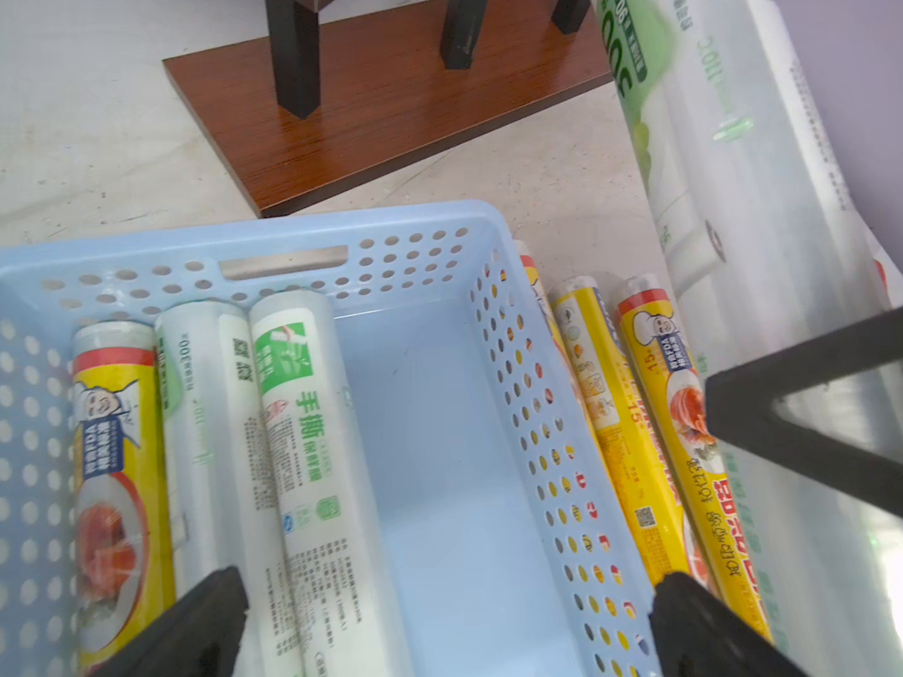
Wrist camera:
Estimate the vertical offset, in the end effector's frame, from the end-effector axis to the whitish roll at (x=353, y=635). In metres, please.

Down by 0.104 metres.

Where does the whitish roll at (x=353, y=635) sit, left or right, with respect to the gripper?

Left.

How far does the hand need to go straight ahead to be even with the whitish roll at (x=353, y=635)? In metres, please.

Approximately 0.055 metres.

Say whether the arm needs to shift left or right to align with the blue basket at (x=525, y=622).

Right.

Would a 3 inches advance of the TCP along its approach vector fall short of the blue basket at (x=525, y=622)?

Yes.

